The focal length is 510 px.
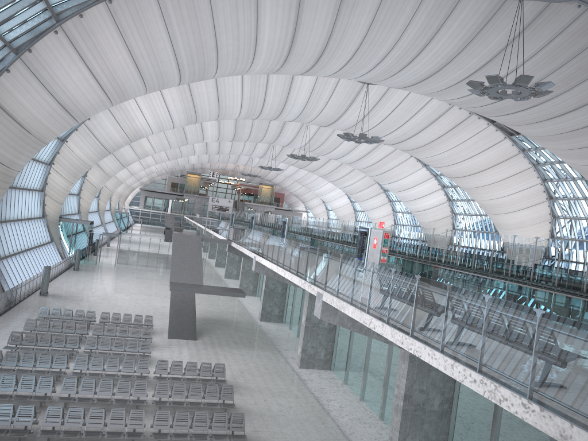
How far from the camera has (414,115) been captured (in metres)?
47.2

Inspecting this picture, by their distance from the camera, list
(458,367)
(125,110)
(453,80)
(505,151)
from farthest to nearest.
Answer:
(505,151) → (125,110) → (453,80) → (458,367)

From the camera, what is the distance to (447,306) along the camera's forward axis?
25.5ft

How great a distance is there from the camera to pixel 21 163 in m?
27.5

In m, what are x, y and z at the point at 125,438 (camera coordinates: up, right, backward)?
(-5.77, -4.46, -13.48)

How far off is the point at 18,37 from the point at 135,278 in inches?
1017

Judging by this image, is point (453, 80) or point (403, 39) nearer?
point (403, 39)

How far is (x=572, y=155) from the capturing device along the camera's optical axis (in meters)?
38.5

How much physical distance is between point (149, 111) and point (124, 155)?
2016 centimetres

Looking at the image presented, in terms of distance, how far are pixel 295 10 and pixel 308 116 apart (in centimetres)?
2371

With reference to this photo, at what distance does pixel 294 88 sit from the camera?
44.0 m

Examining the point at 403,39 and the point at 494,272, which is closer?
the point at 494,272

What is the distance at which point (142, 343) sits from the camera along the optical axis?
842 inches

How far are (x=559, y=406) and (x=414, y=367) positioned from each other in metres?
9.02

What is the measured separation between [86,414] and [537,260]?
1371cm

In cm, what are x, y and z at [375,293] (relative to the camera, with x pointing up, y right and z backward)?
(-148, 165, -1032)

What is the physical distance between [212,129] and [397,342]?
5635cm

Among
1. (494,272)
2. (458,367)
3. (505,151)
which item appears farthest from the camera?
(505,151)

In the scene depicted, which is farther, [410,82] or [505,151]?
[505,151]

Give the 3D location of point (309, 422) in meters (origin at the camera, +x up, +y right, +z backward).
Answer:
(-6.85, 0.52, -17.28)

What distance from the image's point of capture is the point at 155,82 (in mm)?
28477

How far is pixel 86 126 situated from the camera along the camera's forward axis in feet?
135

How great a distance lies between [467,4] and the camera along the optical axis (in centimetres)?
2604
